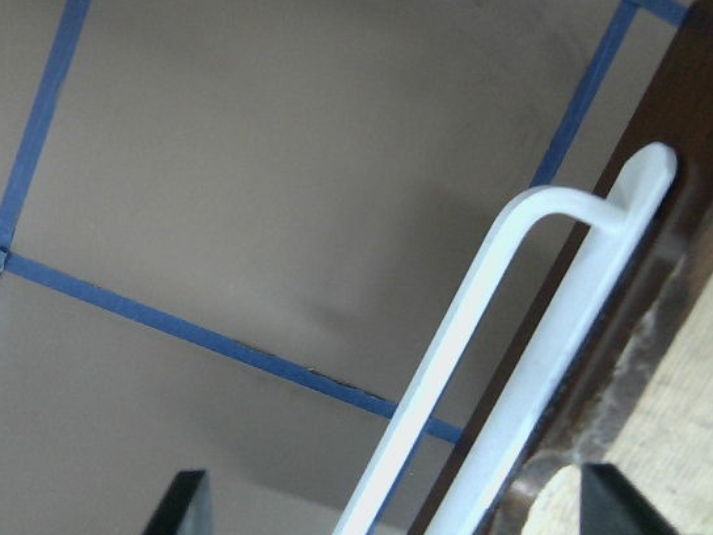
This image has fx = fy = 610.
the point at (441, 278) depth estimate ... 32.3 centimetres.
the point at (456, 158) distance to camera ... 30.7 centimetres.
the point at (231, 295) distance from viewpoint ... 31.6 centimetres.
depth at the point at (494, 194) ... 31.3 centimetres.
